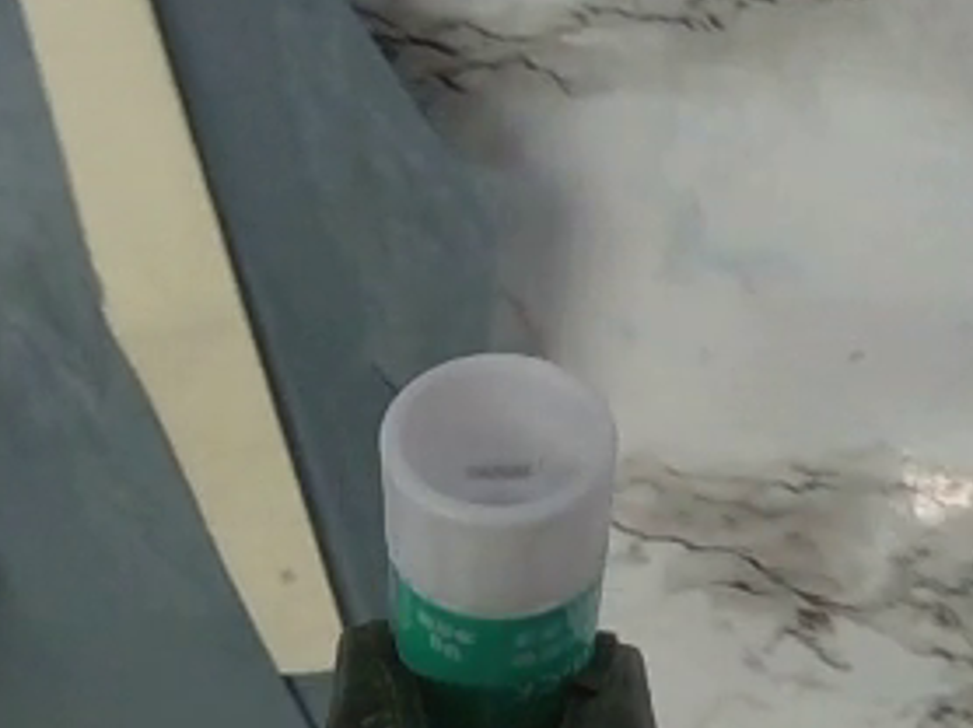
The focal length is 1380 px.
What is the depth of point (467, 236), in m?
0.208
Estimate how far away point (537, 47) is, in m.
0.222
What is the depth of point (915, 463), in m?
0.237
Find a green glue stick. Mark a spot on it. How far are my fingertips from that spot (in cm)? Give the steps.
Where the fingertips would meet: pixel (520, 669), depth ≈ 14.9 cm
Green glue stick: pixel (491, 442), depth ≈ 11.1 cm
Ahead = object depth - fingertip depth = 11.1 - 14.9 = -3.8 cm
Right of the fingertips ≈ -0.1 cm
Down from the fingertips ≈ -2.3 cm
Straight-line distance = √(ahead² + right² + down²) = √((-3.8)² + (-0.1)² + (-2.3)²) = 4.4 cm
